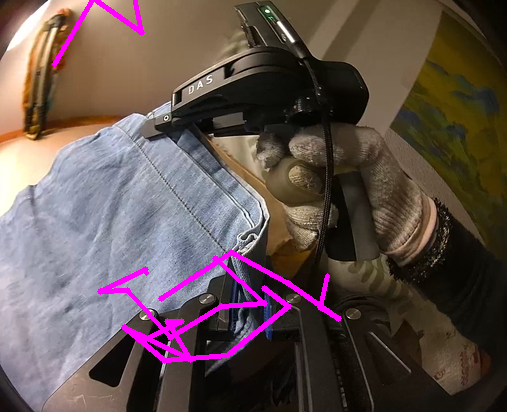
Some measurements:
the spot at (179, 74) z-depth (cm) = 50.3
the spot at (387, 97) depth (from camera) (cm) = 83.4
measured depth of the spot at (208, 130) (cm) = 16.3
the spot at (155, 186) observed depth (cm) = 15.0
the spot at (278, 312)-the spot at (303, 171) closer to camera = spot at (278, 312)
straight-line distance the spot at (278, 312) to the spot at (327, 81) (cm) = 11.2
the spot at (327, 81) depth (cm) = 7.7
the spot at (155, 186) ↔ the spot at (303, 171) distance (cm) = 11.8
